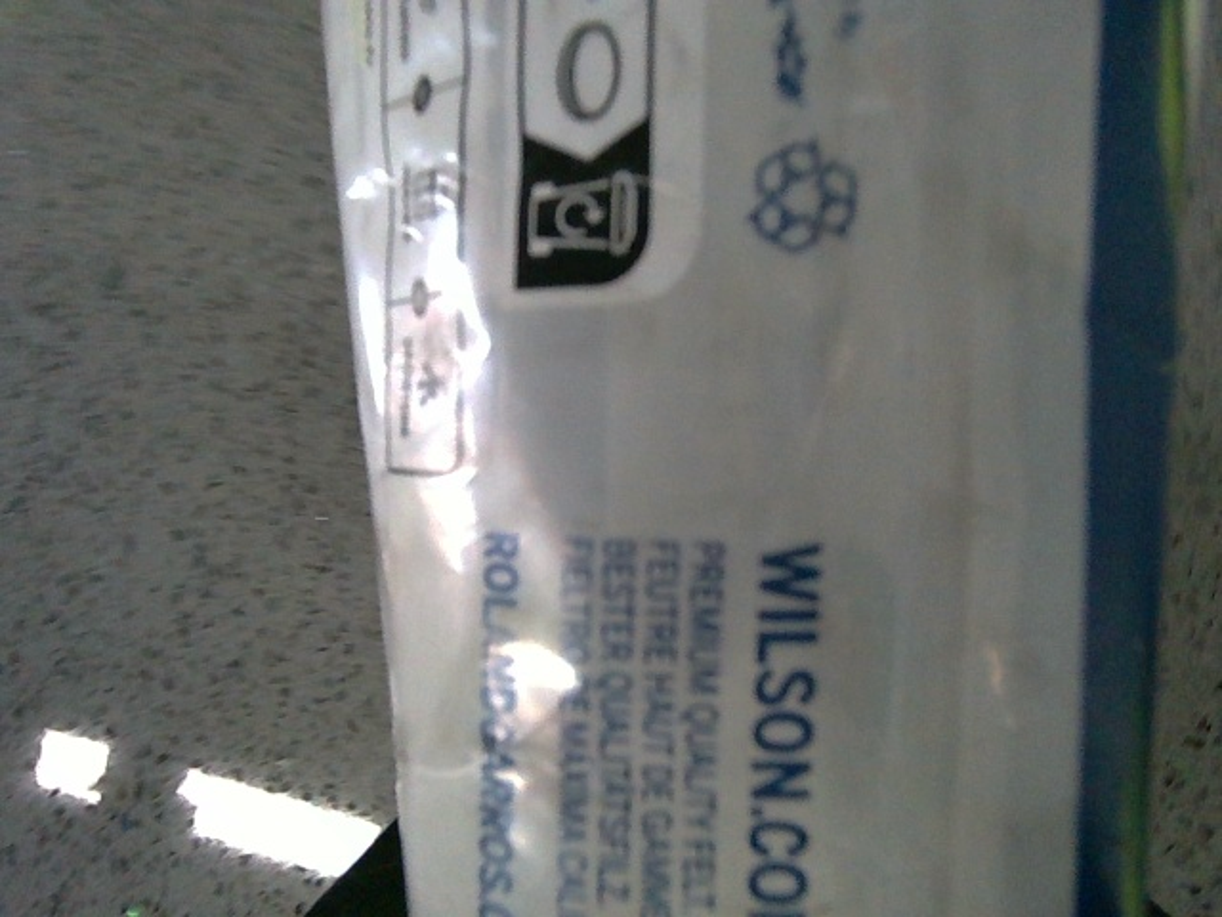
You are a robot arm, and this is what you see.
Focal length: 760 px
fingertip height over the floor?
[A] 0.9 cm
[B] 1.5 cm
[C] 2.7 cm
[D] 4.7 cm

[D]

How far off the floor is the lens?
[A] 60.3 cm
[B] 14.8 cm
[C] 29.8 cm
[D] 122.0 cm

[B]

